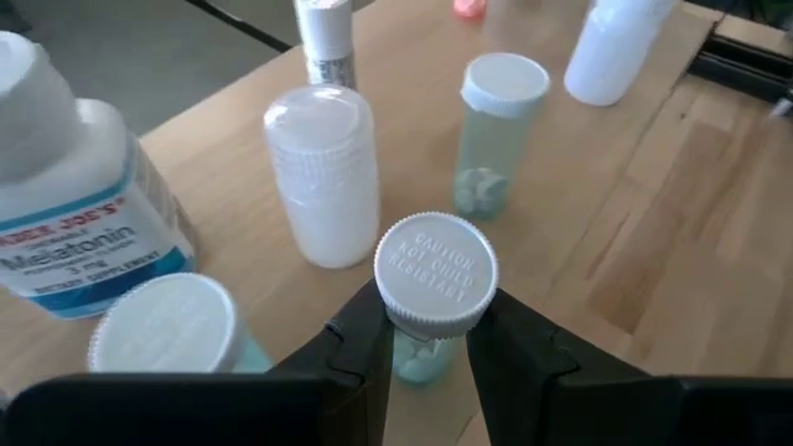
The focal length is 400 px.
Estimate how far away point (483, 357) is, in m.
0.088
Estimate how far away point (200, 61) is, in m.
1.954
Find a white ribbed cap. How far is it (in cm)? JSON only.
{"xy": [508, 81], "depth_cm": 12.6}
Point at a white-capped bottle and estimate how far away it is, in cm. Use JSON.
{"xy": [623, 24], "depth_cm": 18.4}
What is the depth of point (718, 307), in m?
0.307
